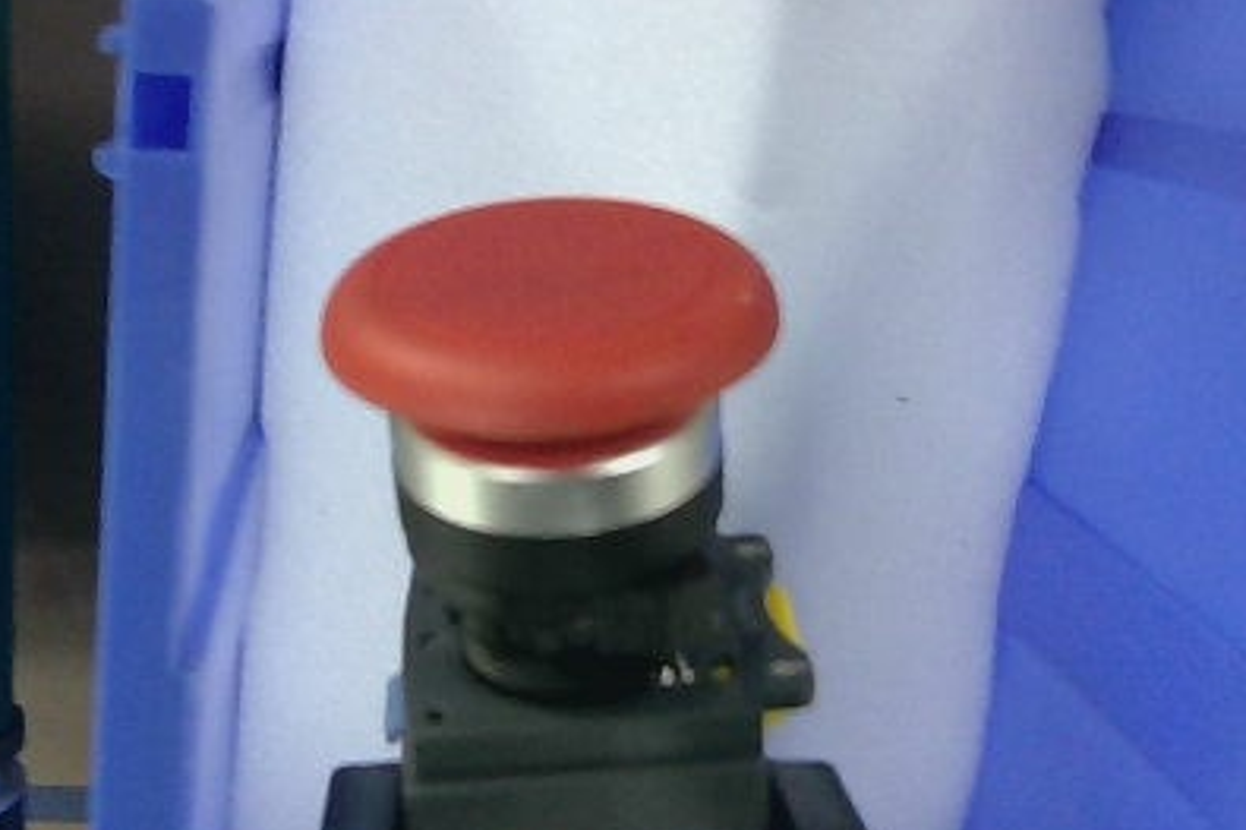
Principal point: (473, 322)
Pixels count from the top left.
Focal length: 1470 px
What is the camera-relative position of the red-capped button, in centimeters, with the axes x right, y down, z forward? [0.7, 0.1, 13.3]
